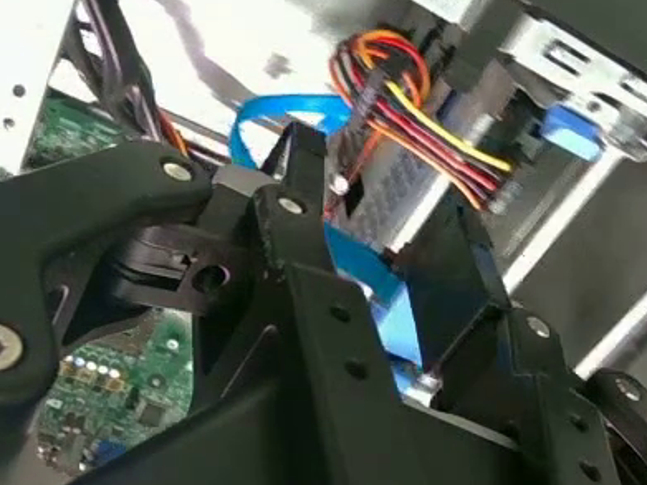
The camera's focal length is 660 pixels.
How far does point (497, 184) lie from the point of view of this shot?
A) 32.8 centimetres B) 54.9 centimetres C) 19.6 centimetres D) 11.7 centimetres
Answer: C)
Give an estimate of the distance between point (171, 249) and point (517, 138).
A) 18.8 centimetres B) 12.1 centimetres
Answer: B)
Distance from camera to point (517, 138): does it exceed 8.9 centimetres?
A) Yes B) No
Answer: A)
